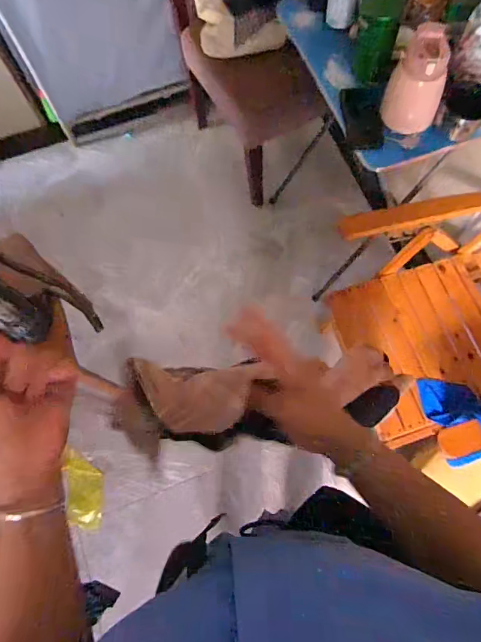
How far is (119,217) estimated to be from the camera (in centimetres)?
216.7

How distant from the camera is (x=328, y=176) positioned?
1.585 meters

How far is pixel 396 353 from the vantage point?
3.959 ft

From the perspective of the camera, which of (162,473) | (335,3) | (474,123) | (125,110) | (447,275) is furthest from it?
(125,110)

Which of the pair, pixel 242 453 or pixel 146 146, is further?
pixel 146 146

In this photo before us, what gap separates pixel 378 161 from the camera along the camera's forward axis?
99.2 cm

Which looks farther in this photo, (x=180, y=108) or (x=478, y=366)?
(x=180, y=108)

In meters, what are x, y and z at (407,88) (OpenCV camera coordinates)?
(0.346, -0.478, 0.871)

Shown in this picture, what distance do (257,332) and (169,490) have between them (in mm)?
702

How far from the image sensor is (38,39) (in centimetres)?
151.4

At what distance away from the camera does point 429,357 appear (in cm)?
116.5

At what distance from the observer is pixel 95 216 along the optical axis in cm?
212.1

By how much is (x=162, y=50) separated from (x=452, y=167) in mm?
1237

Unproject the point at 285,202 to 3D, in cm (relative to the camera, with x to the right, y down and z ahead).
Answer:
(18.3, -47.2, 171.0)

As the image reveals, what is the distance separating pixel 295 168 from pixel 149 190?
859 millimetres

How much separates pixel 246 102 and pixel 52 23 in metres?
0.680

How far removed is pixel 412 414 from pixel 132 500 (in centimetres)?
95.3

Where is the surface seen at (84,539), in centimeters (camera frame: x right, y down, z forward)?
(-50.3, 71.1, 140.5)

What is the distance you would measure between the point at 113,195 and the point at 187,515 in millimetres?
1510

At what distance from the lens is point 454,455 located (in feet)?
3.296

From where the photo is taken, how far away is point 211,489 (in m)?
1.522

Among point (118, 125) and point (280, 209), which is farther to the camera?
point (118, 125)

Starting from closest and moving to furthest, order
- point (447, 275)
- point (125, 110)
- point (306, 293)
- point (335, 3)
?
point (335, 3) → point (447, 275) → point (306, 293) → point (125, 110)
